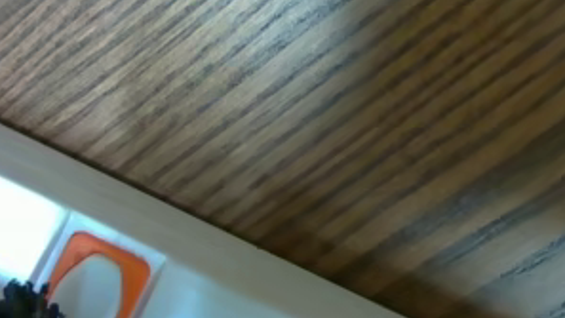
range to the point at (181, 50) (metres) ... 0.121
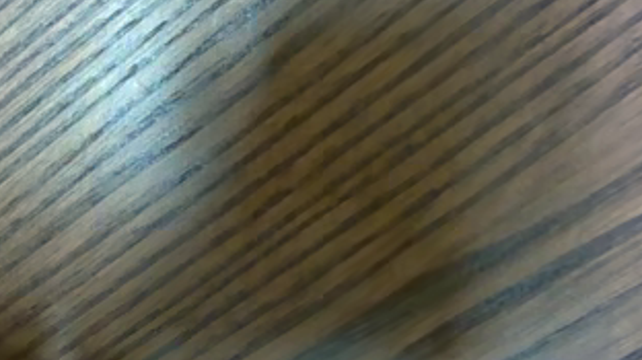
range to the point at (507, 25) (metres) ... 0.110
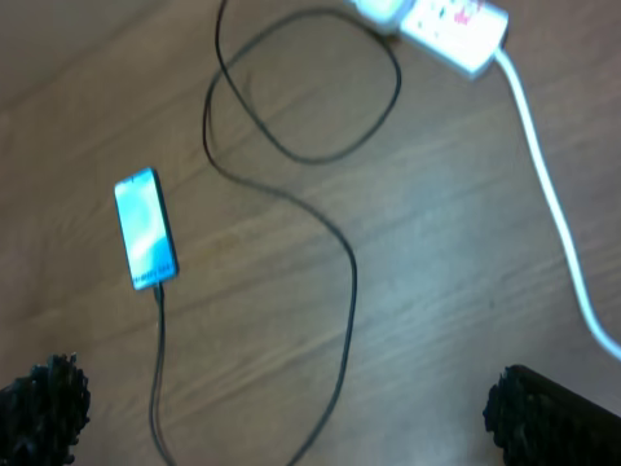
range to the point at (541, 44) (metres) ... 0.435
